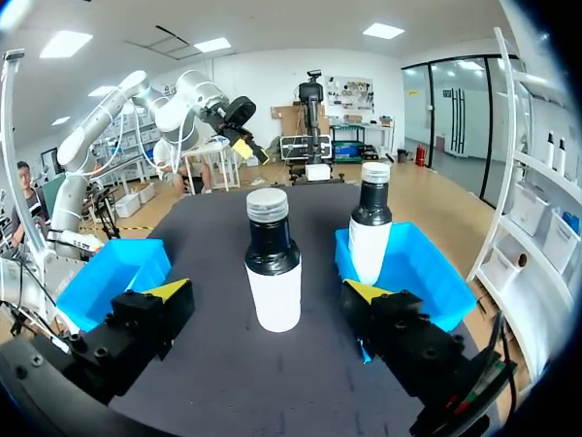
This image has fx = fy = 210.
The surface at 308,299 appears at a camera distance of 1.0 ft.
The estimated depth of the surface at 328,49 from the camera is 10.5 ft.
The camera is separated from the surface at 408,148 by 13.3 ft.
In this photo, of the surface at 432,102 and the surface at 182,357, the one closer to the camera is the surface at 182,357.
